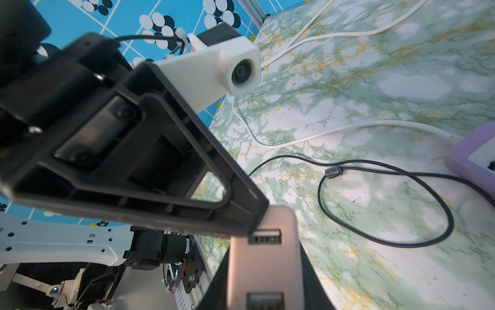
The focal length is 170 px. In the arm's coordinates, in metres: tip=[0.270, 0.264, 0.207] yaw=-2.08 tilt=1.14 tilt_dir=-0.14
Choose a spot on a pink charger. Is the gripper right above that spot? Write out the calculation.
Pink charger: pixel (264, 268)
Going straight down, the gripper lands at: (258, 250)
Gap right in the image ≈ 0.026 m
Gap up in the image ≈ -0.007 m
Image right, in the arm's axes = (cos(yaw), sin(yaw)) = (cos(-2.08), sin(-2.08)) = (-0.487, -0.873)
Image up, in the arm's axes = (-sin(yaw), cos(yaw)) = (0.873, -0.487)
Move = gap right × image right + gap up × image up = 0.026 × (-0.487, -0.873) + (-0.007) × (0.873, -0.487) = (-0.019, -0.019) m
Target = tip + move = (0.270, 0.264) + (-0.019, -0.019) = (0.251, 0.245) m
Distance to move = √((-0.019)² + (-0.019)²) = 0.027 m
Lined up (within 0.02 m)? 0.027 ≥ 0.02, so no
